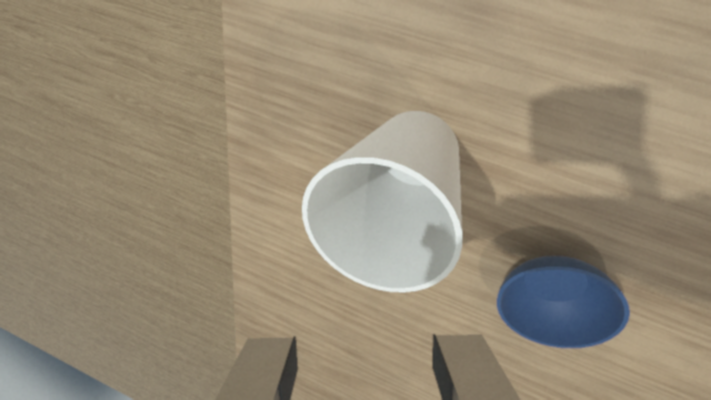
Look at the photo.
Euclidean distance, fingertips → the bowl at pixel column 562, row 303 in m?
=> roughly 0.266 m
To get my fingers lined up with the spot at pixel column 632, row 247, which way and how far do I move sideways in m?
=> 0.196 m to the right
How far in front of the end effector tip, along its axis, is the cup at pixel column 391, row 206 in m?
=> roughly 0.173 m
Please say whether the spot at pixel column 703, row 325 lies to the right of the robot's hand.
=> yep
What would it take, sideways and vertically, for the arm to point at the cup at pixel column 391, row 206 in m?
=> 0.023 m to the right, 0.004 m up
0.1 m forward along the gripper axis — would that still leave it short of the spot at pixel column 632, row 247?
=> yep
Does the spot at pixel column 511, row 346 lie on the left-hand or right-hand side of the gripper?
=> right
